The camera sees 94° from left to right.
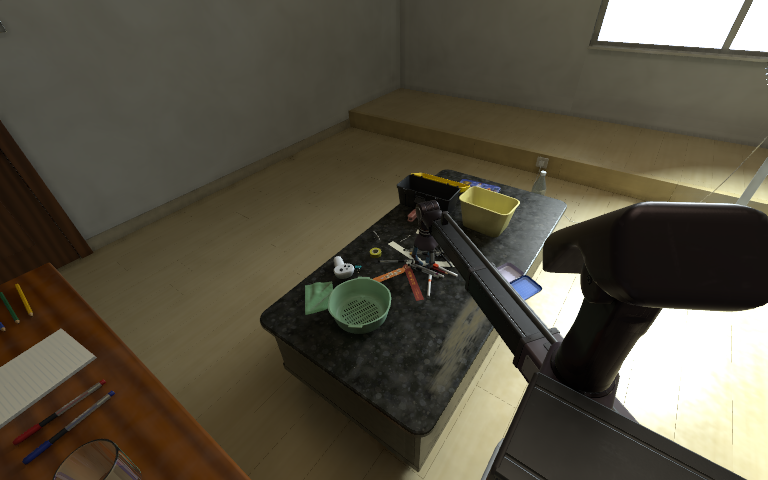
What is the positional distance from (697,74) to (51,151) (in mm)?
4370

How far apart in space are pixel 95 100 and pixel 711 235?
271.7 centimetres

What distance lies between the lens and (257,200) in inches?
106.74

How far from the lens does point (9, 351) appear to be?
778 mm

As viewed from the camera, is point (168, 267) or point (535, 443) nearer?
point (535, 443)

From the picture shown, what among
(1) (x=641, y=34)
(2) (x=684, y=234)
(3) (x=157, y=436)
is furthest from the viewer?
(1) (x=641, y=34)

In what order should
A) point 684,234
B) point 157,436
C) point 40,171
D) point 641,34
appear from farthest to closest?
point 641,34 → point 40,171 → point 157,436 → point 684,234

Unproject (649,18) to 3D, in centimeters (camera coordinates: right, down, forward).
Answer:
(208.0, -173.5, 279.2)

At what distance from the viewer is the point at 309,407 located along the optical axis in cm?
143.2

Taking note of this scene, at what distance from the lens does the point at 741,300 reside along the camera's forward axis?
0.24 meters

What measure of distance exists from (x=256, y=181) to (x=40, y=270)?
2046 mm

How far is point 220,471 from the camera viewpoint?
0.58 meters

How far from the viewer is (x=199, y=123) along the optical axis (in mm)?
2557

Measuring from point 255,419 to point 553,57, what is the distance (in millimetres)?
3620

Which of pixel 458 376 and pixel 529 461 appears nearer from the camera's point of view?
pixel 529 461

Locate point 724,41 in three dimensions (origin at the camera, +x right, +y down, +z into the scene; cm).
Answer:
(250.1, -145.8, 261.7)

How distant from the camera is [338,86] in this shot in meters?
3.52

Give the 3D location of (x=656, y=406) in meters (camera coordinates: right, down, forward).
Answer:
(1.059, 0.647, 1.385)

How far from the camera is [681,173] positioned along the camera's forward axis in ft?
8.07

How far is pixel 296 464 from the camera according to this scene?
4.168 ft

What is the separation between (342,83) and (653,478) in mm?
3762

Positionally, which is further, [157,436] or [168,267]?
[168,267]

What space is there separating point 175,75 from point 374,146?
168.5 cm
